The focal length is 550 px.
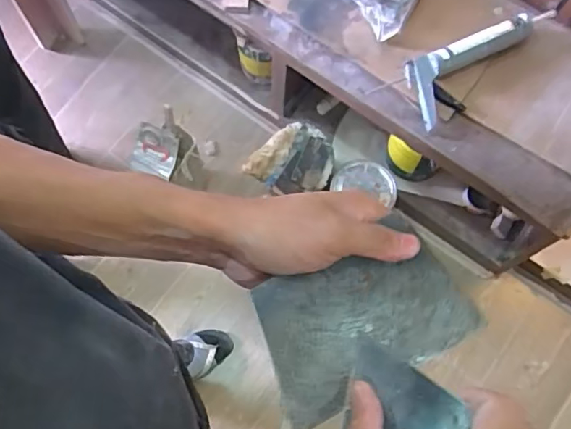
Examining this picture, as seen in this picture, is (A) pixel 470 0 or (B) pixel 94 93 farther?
(B) pixel 94 93

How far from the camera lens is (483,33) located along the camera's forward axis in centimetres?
117.8

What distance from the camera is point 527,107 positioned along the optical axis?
3.929ft

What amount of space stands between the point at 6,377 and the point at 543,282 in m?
1.395

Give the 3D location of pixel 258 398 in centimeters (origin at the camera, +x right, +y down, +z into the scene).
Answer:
(-7.0, 47.5, 135.8)

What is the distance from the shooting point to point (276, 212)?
1.111 feet

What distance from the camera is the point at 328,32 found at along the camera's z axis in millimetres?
1266

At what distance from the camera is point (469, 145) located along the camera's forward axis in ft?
3.810

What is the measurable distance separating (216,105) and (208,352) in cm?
70.7

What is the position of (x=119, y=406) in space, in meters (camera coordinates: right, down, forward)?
(-0.110, 0.127, 0.345)

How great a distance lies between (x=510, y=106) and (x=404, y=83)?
22.5cm

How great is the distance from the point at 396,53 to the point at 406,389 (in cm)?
100.6

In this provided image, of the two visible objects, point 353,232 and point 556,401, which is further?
point 556,401

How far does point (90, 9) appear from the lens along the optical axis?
1660mm

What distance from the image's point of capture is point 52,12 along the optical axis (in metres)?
1.536

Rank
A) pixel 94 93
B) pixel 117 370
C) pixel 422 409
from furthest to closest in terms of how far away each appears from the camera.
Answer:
pixel 94 93, pixel 117 370, pixel 422 409

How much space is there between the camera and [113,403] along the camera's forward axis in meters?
0.341

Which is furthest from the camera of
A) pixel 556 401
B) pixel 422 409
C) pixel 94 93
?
pixel 94 93

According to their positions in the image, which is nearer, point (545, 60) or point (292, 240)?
point (292, 240)

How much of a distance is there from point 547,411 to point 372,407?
1.265 meters

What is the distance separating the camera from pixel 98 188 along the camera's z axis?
1.144 feet

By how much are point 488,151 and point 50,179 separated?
0.982 metres

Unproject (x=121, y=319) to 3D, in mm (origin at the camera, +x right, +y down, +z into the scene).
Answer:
(-125, 81, 407)
